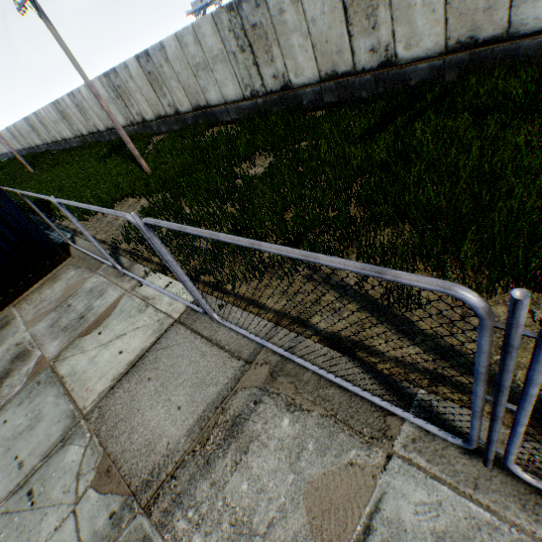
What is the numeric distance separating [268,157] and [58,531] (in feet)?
31.2

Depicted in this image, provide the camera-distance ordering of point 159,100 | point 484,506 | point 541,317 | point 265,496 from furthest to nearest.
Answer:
point 159,100 → point 541,317 → point 265,496 → point 484,506

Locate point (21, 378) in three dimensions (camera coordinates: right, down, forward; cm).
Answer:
(-495, 212, 609)

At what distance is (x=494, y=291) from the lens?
3.93 m

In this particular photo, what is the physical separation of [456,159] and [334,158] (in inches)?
110

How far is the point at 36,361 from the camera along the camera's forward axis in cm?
632

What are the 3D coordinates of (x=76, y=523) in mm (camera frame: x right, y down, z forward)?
(-2289, 2974, 3620)

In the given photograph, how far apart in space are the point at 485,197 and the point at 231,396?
4.69 metres

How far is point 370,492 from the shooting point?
2.88 meters

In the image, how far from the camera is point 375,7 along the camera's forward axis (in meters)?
8.21

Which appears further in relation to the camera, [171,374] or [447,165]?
[447,165]

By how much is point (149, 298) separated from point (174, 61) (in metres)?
12.2

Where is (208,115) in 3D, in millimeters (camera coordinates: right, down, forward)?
(-2933, -7239, 14766)

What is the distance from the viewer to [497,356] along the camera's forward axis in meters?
3.51

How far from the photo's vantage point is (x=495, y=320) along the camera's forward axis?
379 centimetres

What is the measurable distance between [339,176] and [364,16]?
190 inches

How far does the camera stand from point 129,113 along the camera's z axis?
18.9 meters

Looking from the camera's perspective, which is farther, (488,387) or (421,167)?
(421,167)

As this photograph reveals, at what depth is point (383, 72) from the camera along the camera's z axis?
29.9ft

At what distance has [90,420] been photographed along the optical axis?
4.67 m

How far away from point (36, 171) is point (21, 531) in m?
29.5

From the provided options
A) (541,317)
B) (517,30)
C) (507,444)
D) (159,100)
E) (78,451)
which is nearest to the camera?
(507,444)

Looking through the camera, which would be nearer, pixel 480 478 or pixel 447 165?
pixel 480 478
